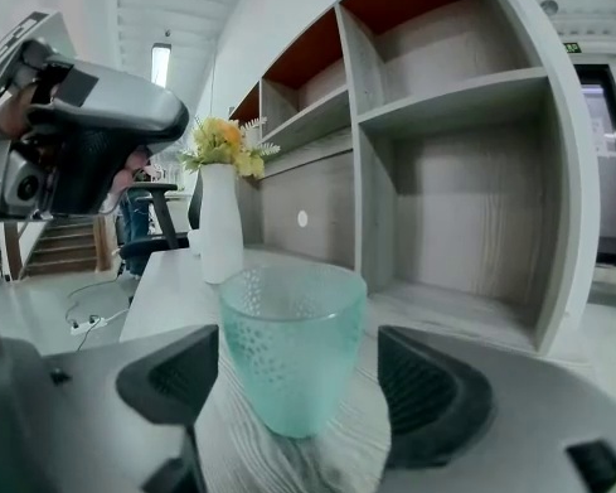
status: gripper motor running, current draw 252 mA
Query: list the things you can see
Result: cup, gripper jaws, vase, flowers, shelves, handheld device, hand, chair, steps, cables, ceiling light
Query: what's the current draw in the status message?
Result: 252 mA
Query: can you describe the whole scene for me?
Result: a pale teal translucent cup sits on a light wood-grain surface between the dark-padded jaws of a gripper. behind it there's a white vase with yellow and orange flowers, next to a grey shelving unit with empty compartments. on the left a hand is holding another grey and black device, with a chair and some steps further back.
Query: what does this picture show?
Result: a gripper's jaws on either side of a teal cup on a pale surface, with a vase of flowers and grey shelves behind it.
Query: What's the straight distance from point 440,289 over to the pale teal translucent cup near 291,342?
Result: 33.2 cm
